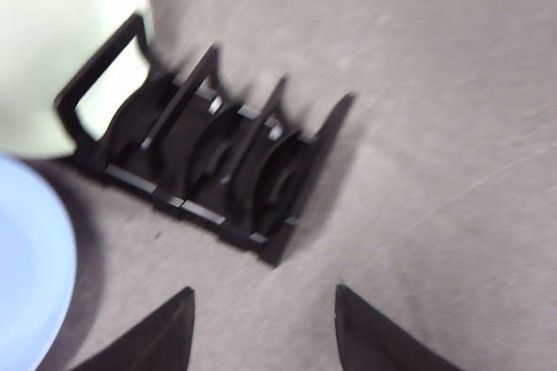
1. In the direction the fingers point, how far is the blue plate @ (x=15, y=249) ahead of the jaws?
16.2 centimeters
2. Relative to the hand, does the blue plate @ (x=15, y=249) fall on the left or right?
Left
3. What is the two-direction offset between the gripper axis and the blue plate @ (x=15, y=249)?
Left by 17.5 centimeters, down by 6.9 centimeters
